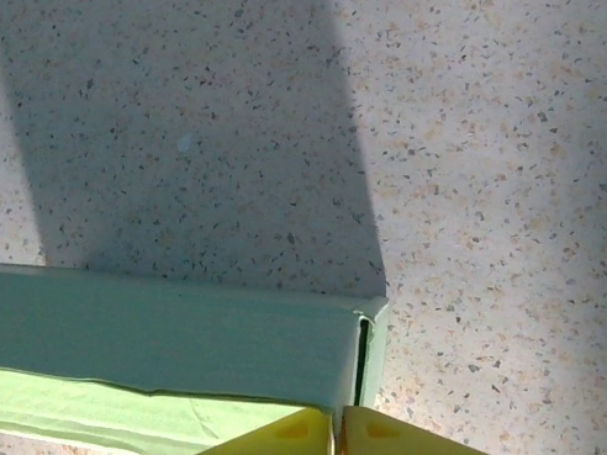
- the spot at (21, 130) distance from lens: 26 centimetres.
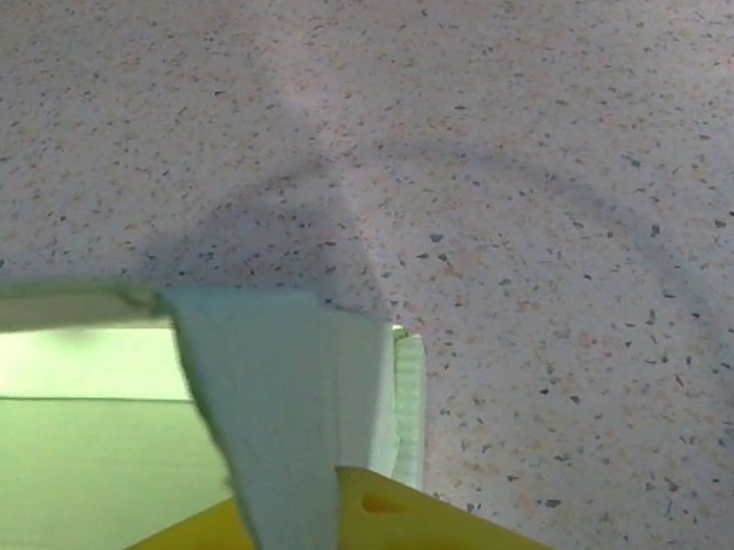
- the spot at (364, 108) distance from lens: 29 centimetres.
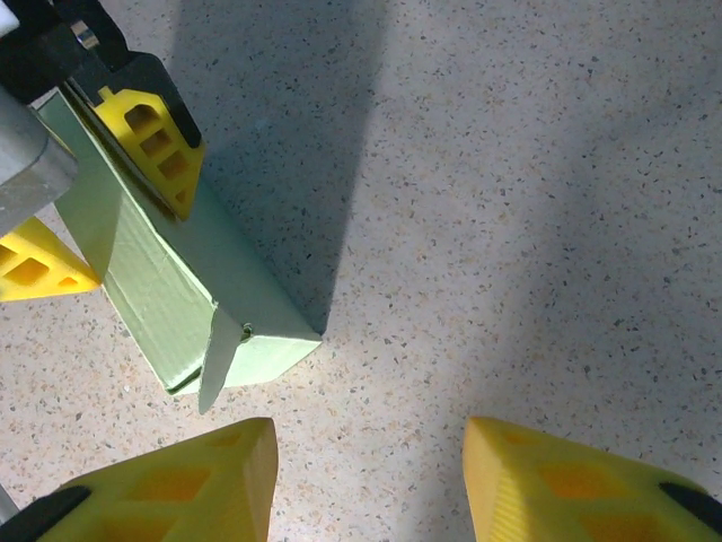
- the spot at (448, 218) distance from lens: 27 centimetres.
